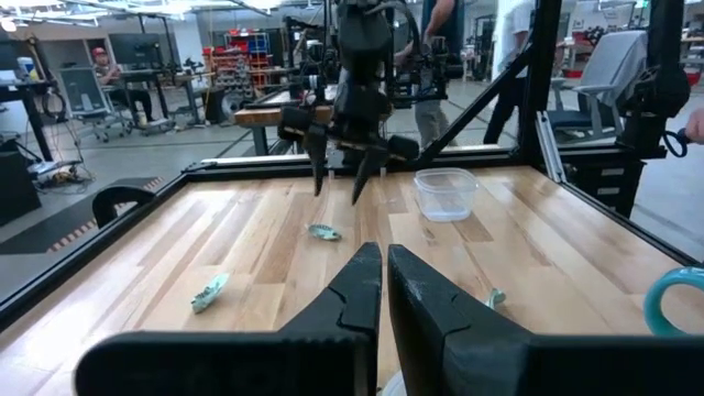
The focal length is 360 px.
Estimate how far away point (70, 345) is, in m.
0.331
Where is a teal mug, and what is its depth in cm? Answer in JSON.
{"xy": [683, 274], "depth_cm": 25.5}
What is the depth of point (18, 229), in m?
2.468
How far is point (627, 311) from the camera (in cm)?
33.3
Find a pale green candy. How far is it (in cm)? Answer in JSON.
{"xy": [204, 298], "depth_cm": 37.2}
